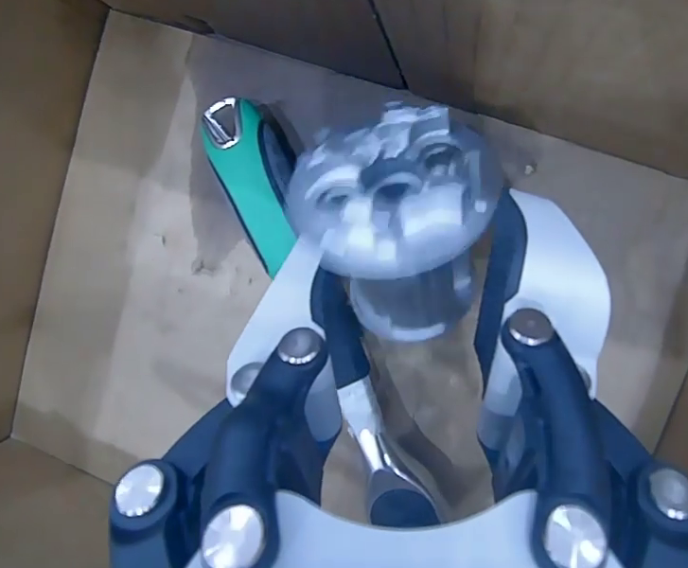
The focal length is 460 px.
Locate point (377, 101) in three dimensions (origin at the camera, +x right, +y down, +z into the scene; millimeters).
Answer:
(12, -72, 181)

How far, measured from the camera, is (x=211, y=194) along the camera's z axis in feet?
0.693

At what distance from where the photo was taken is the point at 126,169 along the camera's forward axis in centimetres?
22.2

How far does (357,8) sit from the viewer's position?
111 millimetres

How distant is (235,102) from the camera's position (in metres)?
0.179

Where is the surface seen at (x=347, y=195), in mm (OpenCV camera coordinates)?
(1, -18, 99)

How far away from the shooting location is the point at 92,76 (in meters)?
0.219

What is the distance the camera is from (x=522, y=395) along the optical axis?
0.256 feet

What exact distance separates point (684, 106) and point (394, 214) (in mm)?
75

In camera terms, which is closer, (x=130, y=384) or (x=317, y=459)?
(x=317, y=459)

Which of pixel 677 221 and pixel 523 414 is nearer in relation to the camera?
pixel 523 414

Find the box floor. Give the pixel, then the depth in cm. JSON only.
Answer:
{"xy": [127, 294], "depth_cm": 23.3}

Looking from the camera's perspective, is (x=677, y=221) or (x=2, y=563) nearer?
(x=677, y=221)

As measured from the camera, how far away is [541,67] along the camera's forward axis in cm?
10.2

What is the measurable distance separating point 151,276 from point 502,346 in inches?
7.31

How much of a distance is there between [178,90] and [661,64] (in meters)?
0.195

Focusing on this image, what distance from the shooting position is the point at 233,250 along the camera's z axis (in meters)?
0.213

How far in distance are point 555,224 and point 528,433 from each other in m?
0.044
